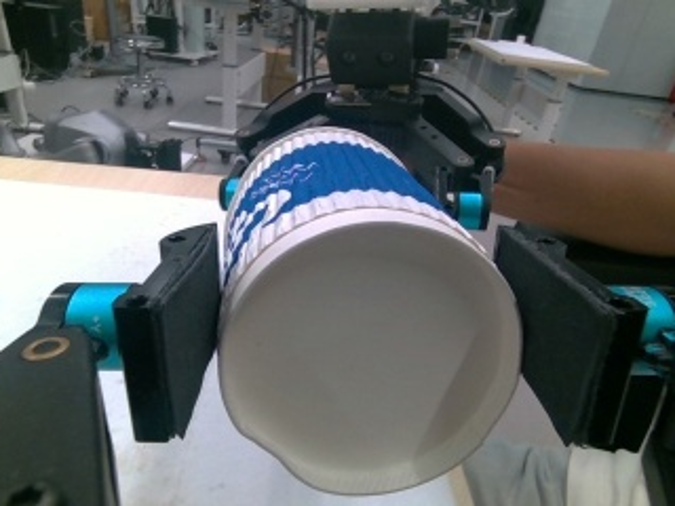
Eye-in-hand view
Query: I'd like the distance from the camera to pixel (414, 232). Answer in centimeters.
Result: 7.9
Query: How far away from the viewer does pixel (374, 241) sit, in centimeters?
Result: 7.9
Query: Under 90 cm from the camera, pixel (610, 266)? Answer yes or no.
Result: Yes.
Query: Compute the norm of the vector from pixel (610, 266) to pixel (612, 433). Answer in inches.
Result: 13.5
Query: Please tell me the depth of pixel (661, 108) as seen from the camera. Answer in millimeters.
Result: 4818
